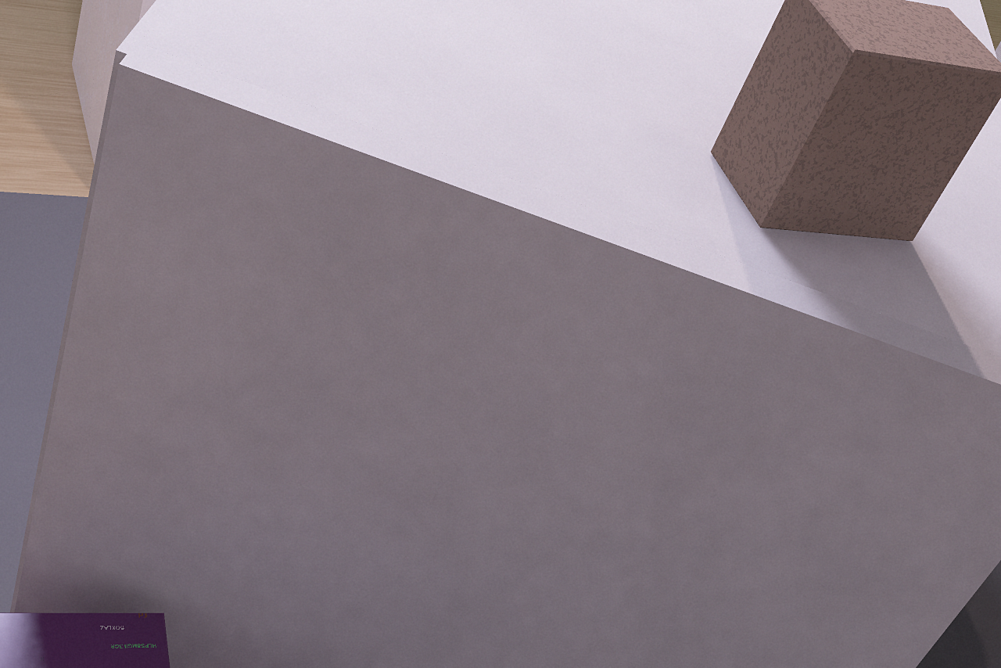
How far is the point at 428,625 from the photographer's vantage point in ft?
1.76

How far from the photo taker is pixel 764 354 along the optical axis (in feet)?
1.47

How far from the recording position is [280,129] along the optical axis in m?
0.42

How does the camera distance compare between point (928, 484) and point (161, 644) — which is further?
point (161, 644)

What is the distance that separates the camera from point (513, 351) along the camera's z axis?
45.9 centimetres

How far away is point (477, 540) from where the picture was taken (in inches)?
20.03

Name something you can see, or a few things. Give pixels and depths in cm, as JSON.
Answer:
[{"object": "box", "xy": [856, 116], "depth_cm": 44.5}]

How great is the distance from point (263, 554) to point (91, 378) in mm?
89

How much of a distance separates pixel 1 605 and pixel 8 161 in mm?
1666

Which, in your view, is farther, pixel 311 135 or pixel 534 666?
pixel 534 666

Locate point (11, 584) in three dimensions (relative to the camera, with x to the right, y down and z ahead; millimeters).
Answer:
(-215, 110, 653)

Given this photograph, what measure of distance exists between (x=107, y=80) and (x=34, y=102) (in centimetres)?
21.7

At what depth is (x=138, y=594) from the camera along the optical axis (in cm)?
54.9

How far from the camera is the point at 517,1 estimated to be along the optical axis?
1.755 ft

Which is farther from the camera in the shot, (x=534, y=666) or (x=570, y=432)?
(x=534, y=666)

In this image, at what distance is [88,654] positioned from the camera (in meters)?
0.51

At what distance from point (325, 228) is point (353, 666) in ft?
0.64

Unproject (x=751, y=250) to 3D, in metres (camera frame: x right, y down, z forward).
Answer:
(0.077, -0.026, 0.455)
